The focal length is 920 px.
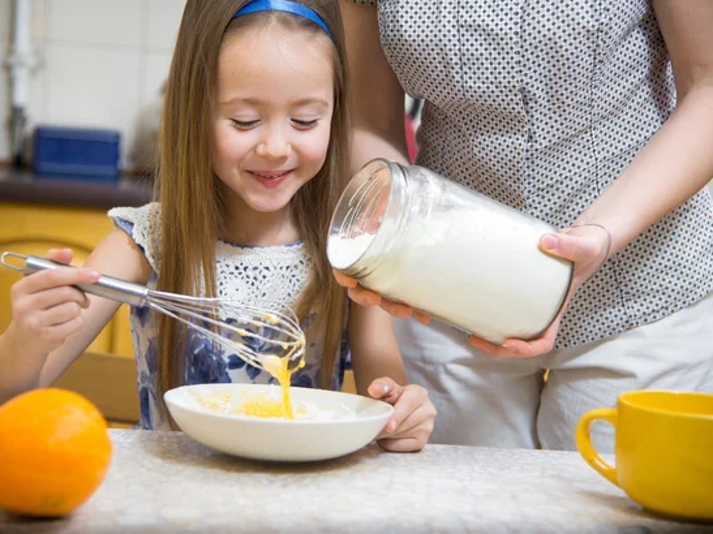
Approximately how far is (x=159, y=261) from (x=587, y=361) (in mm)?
496

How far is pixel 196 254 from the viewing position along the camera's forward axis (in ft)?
3.44

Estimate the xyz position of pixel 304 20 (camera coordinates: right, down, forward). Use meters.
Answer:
(-0.06, -0.27, 1.01)

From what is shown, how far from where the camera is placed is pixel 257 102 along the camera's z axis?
3.13 feet

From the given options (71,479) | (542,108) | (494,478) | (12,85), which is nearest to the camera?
(71,479)

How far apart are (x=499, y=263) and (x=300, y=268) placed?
437mm

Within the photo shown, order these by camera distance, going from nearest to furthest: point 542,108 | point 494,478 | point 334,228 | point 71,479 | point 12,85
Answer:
point 71,479 → point 494,478 → point 334,228 → point 542,108 → point 12,85

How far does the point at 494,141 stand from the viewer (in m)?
1.01

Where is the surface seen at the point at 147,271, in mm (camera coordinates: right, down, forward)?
(-243, 5, 1075)

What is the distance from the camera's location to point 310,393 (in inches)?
33.0

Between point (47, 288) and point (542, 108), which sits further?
point (542, 108)

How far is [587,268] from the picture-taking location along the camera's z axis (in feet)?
2.66

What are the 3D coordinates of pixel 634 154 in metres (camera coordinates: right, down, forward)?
(0.30, -0.12, 1.00)

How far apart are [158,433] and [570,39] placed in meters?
0.57

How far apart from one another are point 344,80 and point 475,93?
0.52 ft

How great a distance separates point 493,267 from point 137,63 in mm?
1812

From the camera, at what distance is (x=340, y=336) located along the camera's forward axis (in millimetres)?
1103

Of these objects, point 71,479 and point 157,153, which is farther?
point 157,153

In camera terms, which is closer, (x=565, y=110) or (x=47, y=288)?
(x=47, y=288)

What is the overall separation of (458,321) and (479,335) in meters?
0.04

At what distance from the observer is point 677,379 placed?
1030mm

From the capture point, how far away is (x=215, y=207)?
1.08 meters

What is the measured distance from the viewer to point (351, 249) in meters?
0.77
